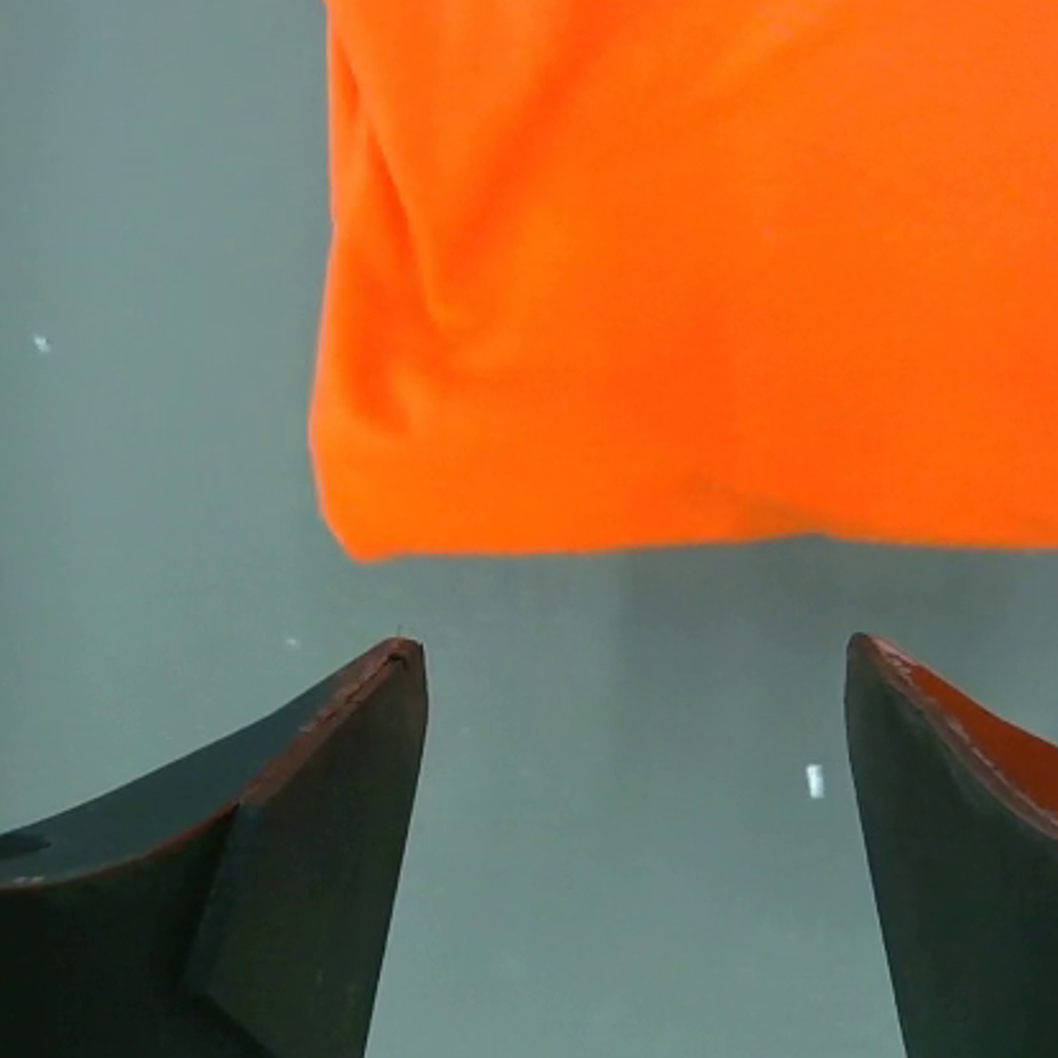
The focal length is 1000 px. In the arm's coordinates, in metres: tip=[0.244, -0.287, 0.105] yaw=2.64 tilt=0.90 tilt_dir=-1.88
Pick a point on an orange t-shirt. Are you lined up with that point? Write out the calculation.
Orange t-shirt: at (760, 228)
Going straight down, the gripper lands at: (726, 618)
Gap right in the picture: about 0.014 m
Gap up in the picture: about 0.078 m
Picture right, in the arm's axes = (cos(yaw), sin(yaw)) = (cos(2.64), sin(2.64)) = (-0.877, 0.481)
Picture up, in the arm's axes = (-sin(yaw), cos(yaw)) = (-0.481, -0.877)
Move = gap right * picture right + gap up * picture up = 0.014 * (-0.877, 0.481) + 0.078 * (-0.481, -0.877) = (-0.050, -0.062) m
New position = tip + move = (0.244, -0.287) + (-0.050, -0.062) = (0.194, -0.349) m
Length of the move = sqrt((-0.050)^2 + (-0.062)^2) = 0.080 m
Lined up (within 0.02 m)? 0.080 >= 0.02, so no
